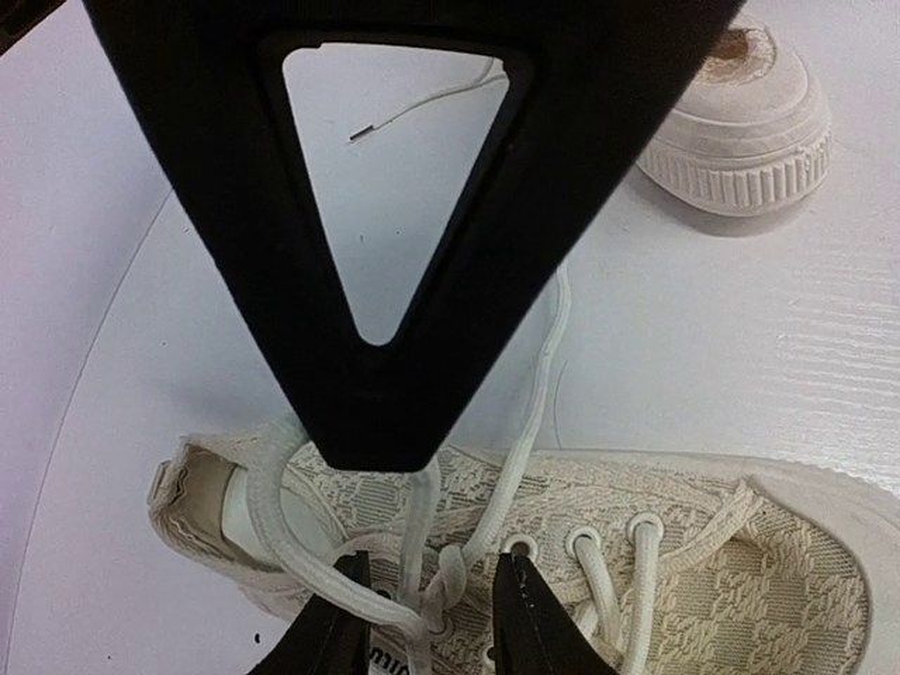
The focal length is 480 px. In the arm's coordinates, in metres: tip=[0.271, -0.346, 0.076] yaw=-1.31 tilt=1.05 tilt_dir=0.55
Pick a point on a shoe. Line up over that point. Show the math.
Shoe: at (741, 148)
Going straight down, the gripper lands at: (461, 572)
Offset right in the picture ≈ 0.105 m
Offset up in the picture ≈ 0.121 m
Picture right, in the arm's axes = (cos(yaw), sin(yaw)) = (cos(-1.31), sin(-1.31)) = (0.258, -0.966)
Picture up, in the arm's axes = (-sin(yaw), cos(yaw)) = (0.966, 0.258)
Move = offset right × picture right + offset up × picture up = 0.105 × (0.258, -0.966) + 0.121 × (0.966, 0.258) = (0.144, -0.070) m
Goal = tip + move = (0.271, -0.346) + (0.144, -0.070) = (0.415, -0.416) m
Length of the move = √(0.144² + (-0.070)²) = 0.160 m
Lined up already (within 0.02 m)? 0.160 ≥ 0.02, so no
